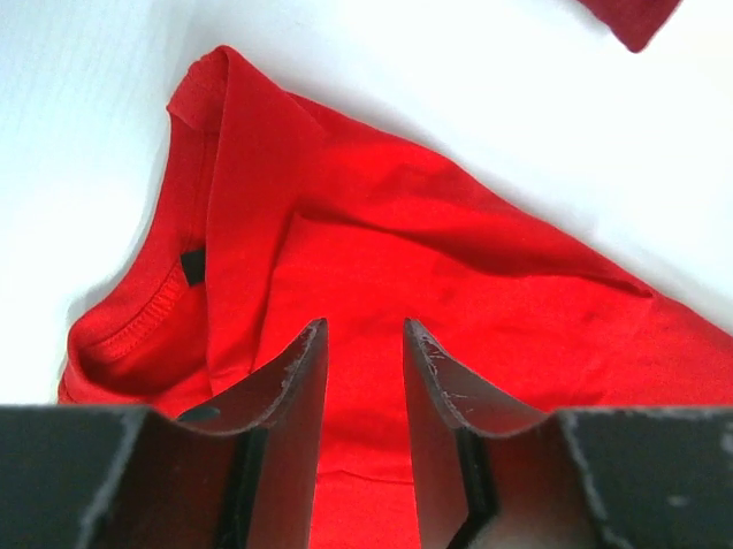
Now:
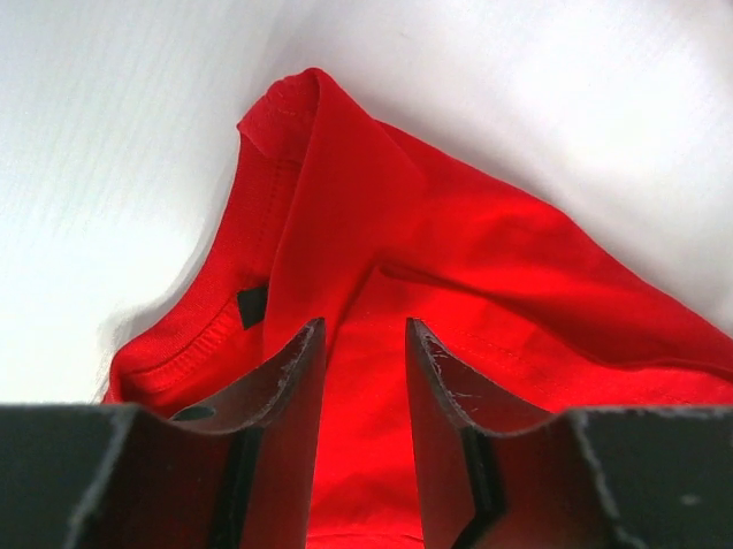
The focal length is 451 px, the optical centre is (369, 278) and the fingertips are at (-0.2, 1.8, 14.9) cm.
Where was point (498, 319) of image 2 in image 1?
[407, 252]
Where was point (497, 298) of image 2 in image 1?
[403, 234]
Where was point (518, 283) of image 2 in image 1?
[416, 217]
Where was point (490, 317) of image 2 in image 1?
[399, 250]
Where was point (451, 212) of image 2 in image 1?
[354, 162]
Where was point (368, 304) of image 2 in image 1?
[294, 249]
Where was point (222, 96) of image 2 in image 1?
[151, 83]
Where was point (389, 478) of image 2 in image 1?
[341, 417]
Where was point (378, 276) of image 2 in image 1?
[299, 223]
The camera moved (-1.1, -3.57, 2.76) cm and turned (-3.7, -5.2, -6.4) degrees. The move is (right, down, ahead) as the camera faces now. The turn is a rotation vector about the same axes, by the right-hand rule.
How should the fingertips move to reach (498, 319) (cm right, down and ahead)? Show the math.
Same point in image 1: (407, 252)
Lens distortion: small
Without the rotation = (407, 252) rotated by (3.7, 5.2, 6.4) degrees = (453, 229)
Shift in y = 229 − 319 = -90 px
Pixels from centre = 229 − 278 = -49 px
Depth = (focal length × move down − pixels from centre × move ahead) ÷ shift = (451 × (-3.57) − (-49) × 2.76) ÷ (-90) = (-1610.07 − (-135.24)) ÷ (-90) = -1474.83 ÷ (-90) = 16.4 cm
Right of the camera = (x − centre x) × depth ÷ focal length = (498 − 369) × 16.4 ÷ 451 = 4.7 cm
Down from the camera = (y − centre y) × depth ÷ focal length = (319 − 278) × 16.4 ÷ 451 = 1.5 cm
Offset = (right, down, depth) − fingertips = (4.7, 1.5, 16.4) − (-0.2, 1.8, 14.9) = (4.9, -0.3, 1.5) cm
Would the fingertips close on that exact spot? maybe
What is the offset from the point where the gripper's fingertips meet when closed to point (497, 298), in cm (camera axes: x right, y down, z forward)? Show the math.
Same point in image 1: (403, 234)
Lens distortion: small
Without the rotation = (403, 234) rotated by (3.7, 5.2, 6.4) degrees = (451, 210)
Shift in y = 210 − 298 = -88 px
Pixels from centre = 210 − 278 = -68 px
Depth = (focal length × move down − pixels from centre × move ahead) ÷ shift = (451 × (-3.57) − (-68) × 2.76) ÷ (-88) = (-1610.07 − (-187.68)) ÷ (-88) = -1422.39 ÷ (-88) = 16.2 cm
Right of the camera = (x − centre x) × depth ÷ focal length = (497 − 369) × 16.2 ÷ 451 = 4.6 cm
Down from the camera = (y − centre y) × depth ÷ focal length = (298 − 278) × 16.2 ÷ 451 = 0.7 cm
Offset = (right, down, depth) − fingertips = (4.6, 0.7, 16.2) − (-0.2, 1.8, 14.9) = (4.8, -1.1, 1.3) cm
Would the fingertips close on that exact spot? no
